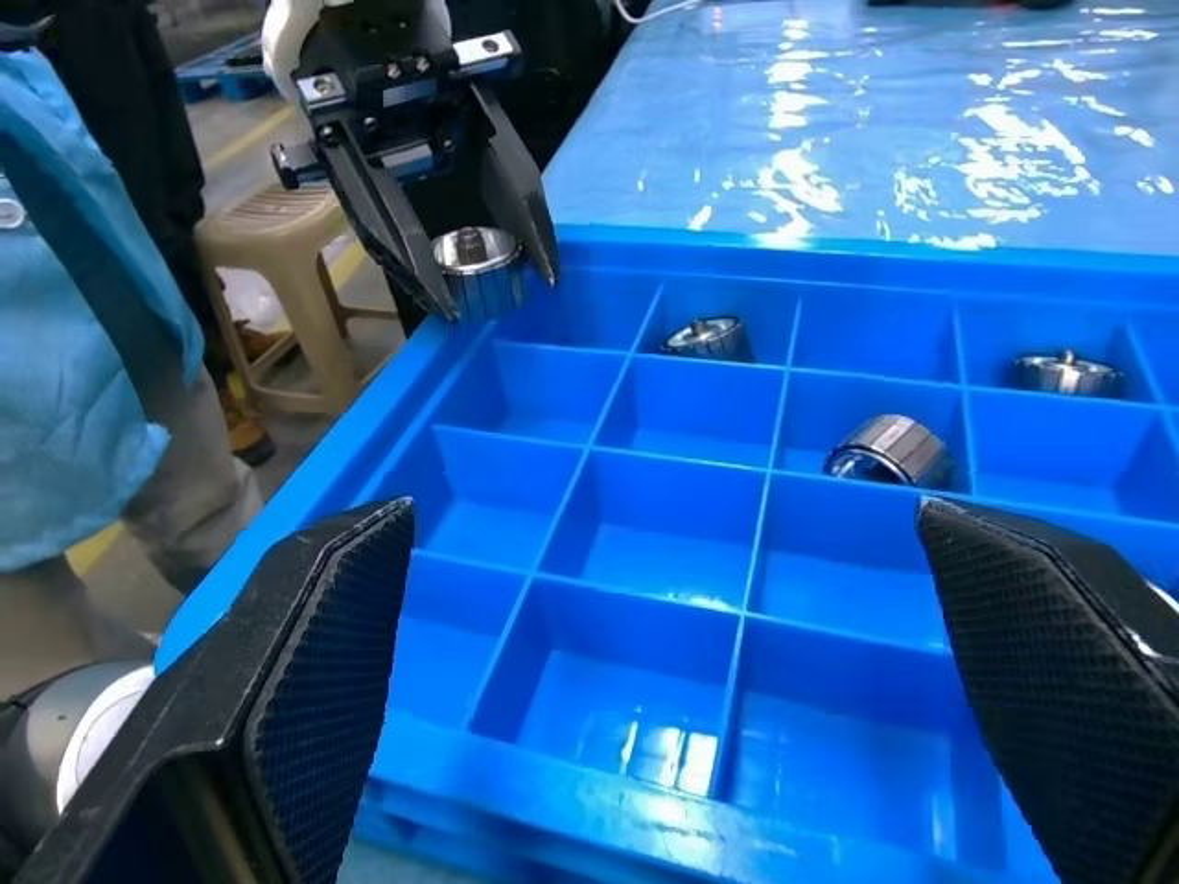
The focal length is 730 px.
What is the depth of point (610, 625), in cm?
19.1
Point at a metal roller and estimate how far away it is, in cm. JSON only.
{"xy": [890, 450], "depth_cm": 20.9}
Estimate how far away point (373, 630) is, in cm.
8.5
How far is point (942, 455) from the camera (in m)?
0.210
